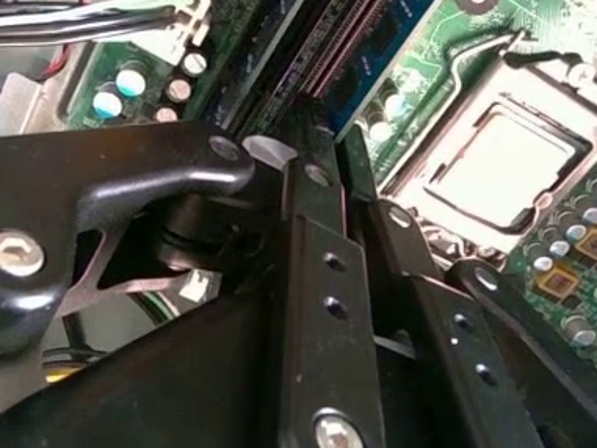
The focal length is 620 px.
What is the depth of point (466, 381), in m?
0.081
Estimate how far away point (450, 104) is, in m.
0.176
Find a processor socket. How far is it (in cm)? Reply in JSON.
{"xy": [521, 138], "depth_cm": 17.8}
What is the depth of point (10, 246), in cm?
7.3
